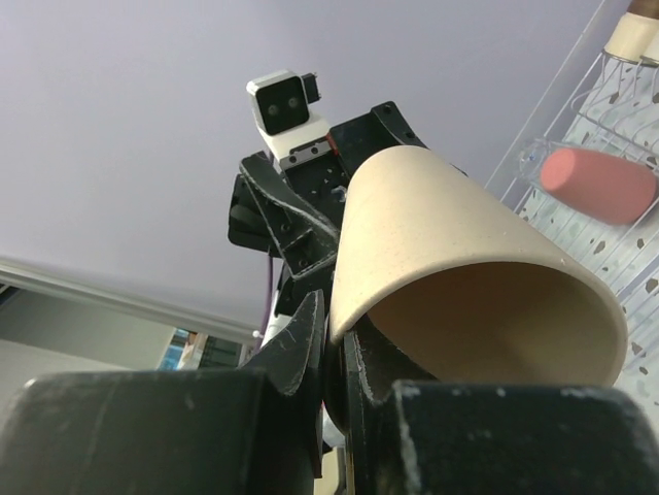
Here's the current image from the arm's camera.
The spot at column 172, row 37 — depth?
59.0 cm
Is it the spot at column 246, row 334 or the spot at column 92, row 184 that's closer to the camera?
The spot at column 92, row 184
How far from the camera would you say the spot at column 404, row 130 is?
32.2 cm
